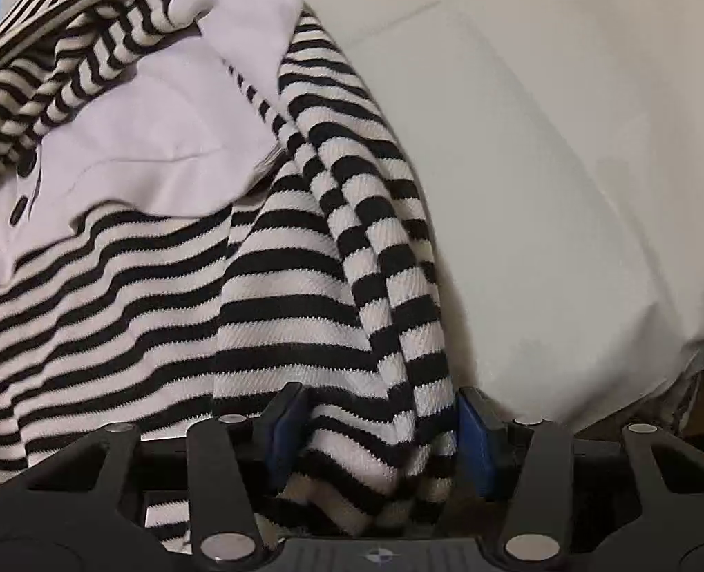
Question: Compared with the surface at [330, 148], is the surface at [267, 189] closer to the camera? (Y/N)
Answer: N

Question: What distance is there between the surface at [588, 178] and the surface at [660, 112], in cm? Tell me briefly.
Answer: About 4.7 cm, straight-line.

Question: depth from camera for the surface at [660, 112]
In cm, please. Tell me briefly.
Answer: Approximately 17.4 cm.

